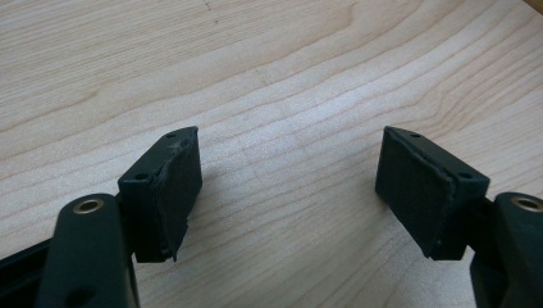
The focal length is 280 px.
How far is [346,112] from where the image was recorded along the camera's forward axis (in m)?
0.119

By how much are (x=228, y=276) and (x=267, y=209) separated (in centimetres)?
2.5

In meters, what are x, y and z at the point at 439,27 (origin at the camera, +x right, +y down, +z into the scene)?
(0.087, -0.065, 0.142)

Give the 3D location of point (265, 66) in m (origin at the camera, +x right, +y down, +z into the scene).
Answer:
(-0.003, -0.041, 0.129)

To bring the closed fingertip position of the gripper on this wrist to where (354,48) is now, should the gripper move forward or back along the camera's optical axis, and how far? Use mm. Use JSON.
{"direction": "forward", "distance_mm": 23}

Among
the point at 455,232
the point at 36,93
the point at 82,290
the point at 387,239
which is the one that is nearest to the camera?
the point at 82,290

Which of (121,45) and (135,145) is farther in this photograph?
(121,45)

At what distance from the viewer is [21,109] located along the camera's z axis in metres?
0.116

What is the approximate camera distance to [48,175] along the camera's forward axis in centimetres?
10.4

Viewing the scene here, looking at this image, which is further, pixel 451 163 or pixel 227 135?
pixel 227 135

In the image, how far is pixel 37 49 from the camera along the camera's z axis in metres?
0.131

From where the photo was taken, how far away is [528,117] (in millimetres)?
119

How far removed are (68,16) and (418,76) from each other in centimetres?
17.6

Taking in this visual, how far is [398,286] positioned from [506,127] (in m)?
0.084

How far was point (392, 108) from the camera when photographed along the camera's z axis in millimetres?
120

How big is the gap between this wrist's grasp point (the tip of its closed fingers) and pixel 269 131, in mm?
16

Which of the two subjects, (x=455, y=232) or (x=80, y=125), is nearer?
(x=455, y=232)

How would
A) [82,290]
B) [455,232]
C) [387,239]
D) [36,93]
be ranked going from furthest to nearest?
1. [36,93]
2. [387,239]
3. [455,232]
4. [82,290]

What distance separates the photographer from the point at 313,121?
0.382ft

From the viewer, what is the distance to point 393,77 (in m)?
0.127

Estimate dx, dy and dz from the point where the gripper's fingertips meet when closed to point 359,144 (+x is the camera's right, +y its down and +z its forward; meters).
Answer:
(0.025, -0.006, 0.001)

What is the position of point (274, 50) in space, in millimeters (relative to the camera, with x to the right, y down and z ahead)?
(1, -50, 133)

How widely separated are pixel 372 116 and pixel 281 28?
0.210 ft

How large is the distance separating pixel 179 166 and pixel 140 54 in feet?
0.278

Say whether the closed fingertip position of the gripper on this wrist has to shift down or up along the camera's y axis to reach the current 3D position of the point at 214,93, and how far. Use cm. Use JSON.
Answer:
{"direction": "up", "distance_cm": 2.9}

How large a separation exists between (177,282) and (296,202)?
0.048 metres

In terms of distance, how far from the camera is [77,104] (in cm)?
11.8
